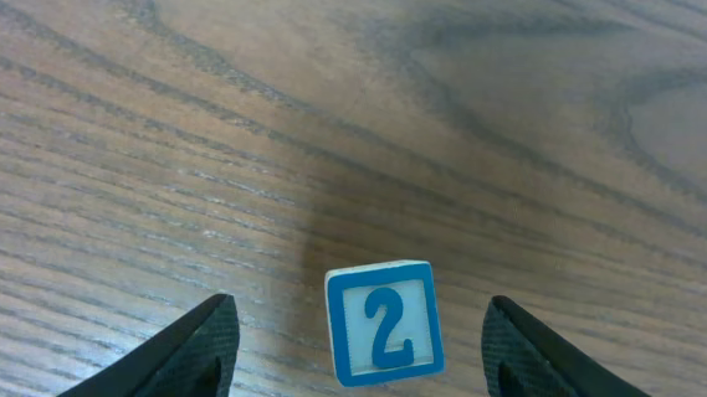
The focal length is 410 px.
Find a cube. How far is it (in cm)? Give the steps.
Pixel: (383, 318)
Opposite edges: (330, 330), (437, 315)
Apparent span = sqrt((437 - 330)^2 + (330 - 315)^2) = 108 px
True span: about 2.9 cm
Distance = focal length * true span / apparent span = 410 * 2.9 / 108 = 11.0 cm
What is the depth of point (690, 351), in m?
0.14
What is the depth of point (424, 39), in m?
0.16
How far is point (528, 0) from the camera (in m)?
0.17
